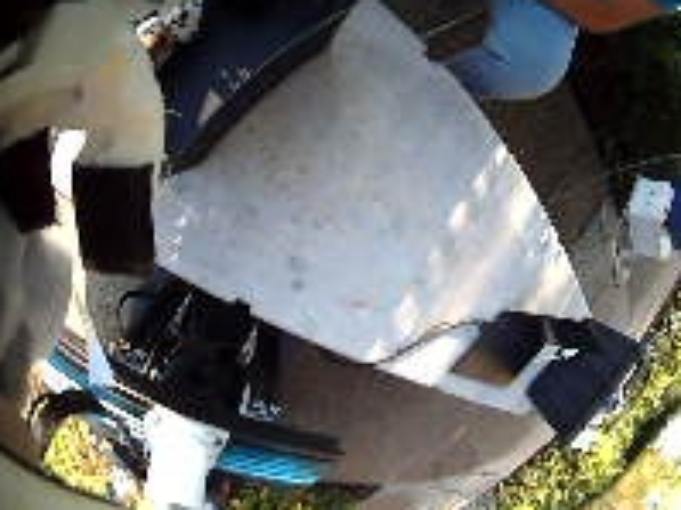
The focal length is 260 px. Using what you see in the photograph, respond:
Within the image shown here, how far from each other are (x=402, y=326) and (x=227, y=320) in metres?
0.442

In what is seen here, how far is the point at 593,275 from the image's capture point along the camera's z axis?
1324mm

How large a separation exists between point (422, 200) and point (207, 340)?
1.950ft

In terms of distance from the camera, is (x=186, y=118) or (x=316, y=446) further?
(x=316, y=446)

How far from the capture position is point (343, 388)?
1258mm

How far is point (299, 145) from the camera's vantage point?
0.409m

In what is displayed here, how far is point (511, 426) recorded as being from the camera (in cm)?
184.8

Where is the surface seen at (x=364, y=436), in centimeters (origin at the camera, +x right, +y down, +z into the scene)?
(10.9, 117.6, 143.8)

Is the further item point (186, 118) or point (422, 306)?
point (422, 306)

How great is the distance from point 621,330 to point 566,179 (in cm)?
253.9

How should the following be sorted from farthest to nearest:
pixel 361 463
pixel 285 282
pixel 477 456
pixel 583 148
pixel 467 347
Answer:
pixel 477 456 → pixel 361 463 → pixel 583 148 → pixel 467 347 → pixel 285 282

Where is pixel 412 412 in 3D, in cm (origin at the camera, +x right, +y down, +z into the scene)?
(43.0, 101.7, 143.1)

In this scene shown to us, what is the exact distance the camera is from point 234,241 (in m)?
0.450

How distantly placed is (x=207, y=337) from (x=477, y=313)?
0.696 meters

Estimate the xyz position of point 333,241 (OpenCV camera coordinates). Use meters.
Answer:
(-0.014, -0.025, 0.476)

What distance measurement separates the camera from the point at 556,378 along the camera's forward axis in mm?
703

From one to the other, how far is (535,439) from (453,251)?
147.83 inches

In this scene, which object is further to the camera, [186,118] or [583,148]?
[583,148]

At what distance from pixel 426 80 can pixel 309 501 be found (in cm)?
260.7

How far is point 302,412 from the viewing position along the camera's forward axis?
127.7 cm

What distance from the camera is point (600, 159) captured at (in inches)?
39.48

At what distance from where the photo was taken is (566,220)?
1119 millimetres

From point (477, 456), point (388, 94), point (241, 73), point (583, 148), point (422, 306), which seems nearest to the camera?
point (241, 73)
